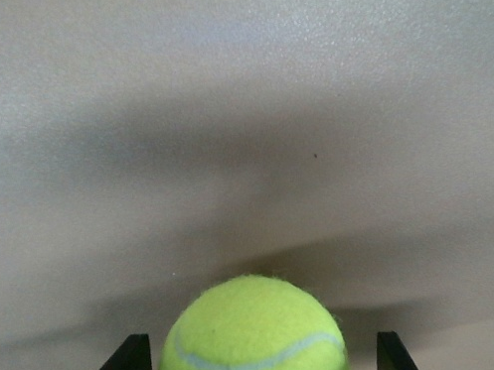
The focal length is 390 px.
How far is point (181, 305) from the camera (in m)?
0.17
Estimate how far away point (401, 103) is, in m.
0.14
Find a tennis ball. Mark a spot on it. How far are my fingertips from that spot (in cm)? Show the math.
Where the fingertips would meet: pixel (264, 342), depth ~ 16.4 cm
Tennis ball: pixel (254, 365), depth ~ 11.2 cm
Forward = object depth - fingertip depth = 11.2 - 16.4 = -5.2 cm
Right of the fingertips ~ 0.1 cm
Down from the fingertips ~ -1.2 cm
Distance = sqrt(forward**2 + right**2 + down**2) = sqrt((-5.2)**2 + 0.1**2 + (-1.2)**2) = 5.3 cm
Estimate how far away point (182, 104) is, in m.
0.14
